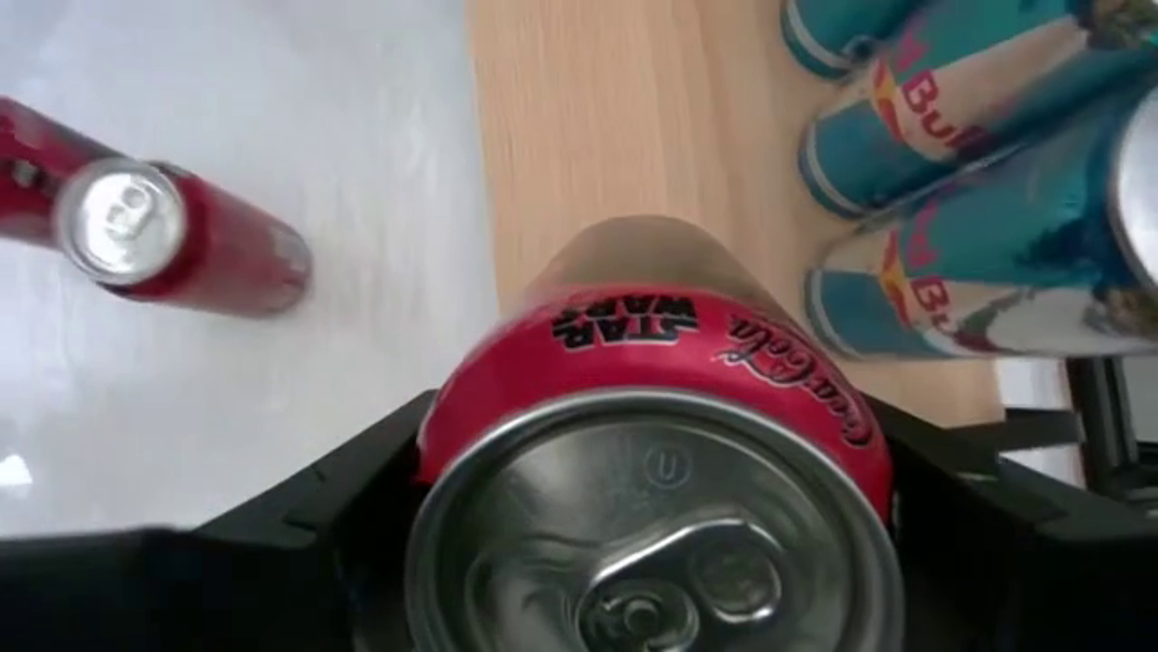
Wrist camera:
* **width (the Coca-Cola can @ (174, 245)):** 6 cm
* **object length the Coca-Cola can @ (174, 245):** 13 cm
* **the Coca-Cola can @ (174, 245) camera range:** 26 cm
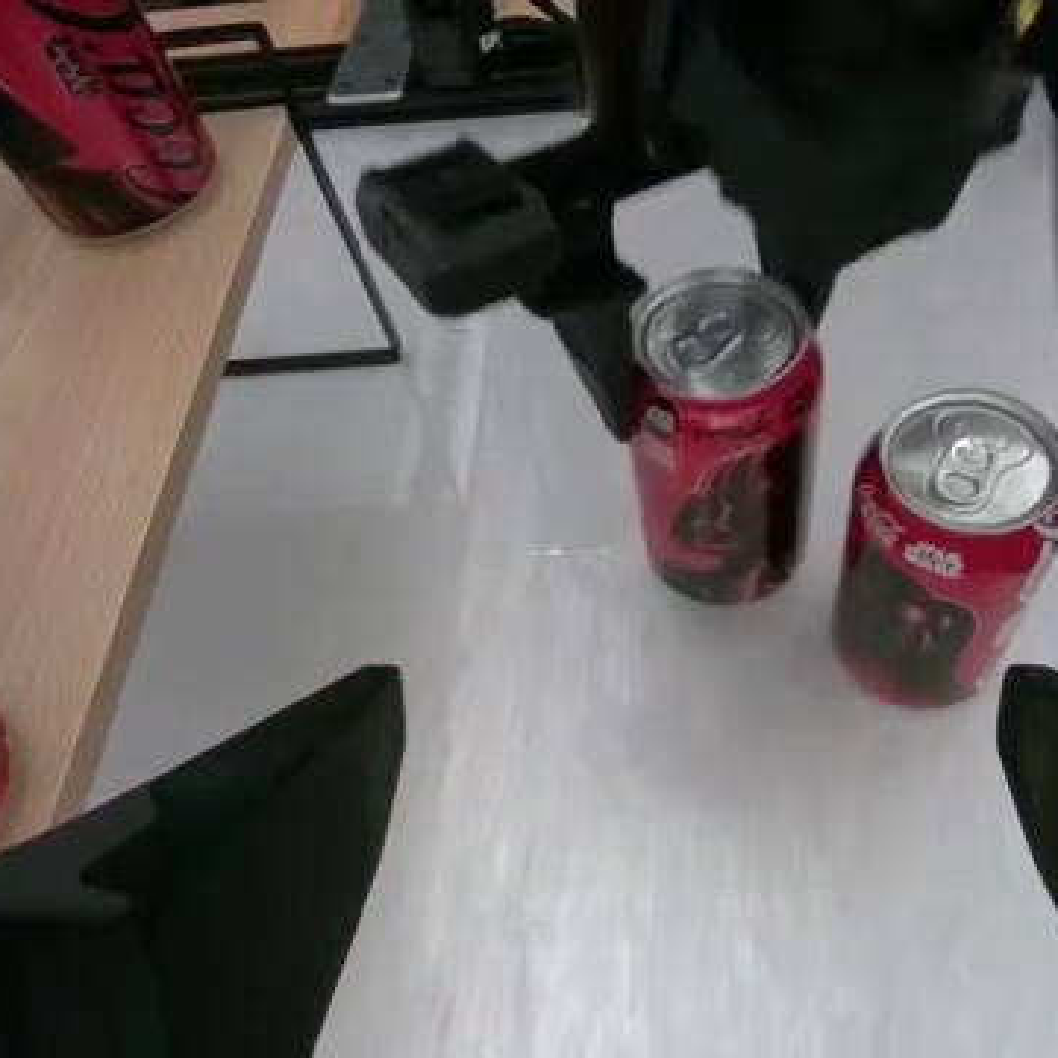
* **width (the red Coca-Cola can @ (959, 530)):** 6 cm
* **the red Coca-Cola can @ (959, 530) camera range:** 27 cm
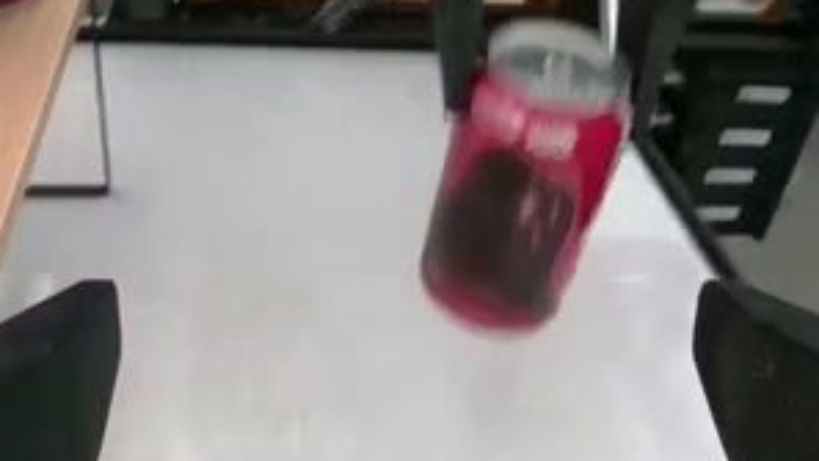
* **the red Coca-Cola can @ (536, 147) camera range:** 32 cm
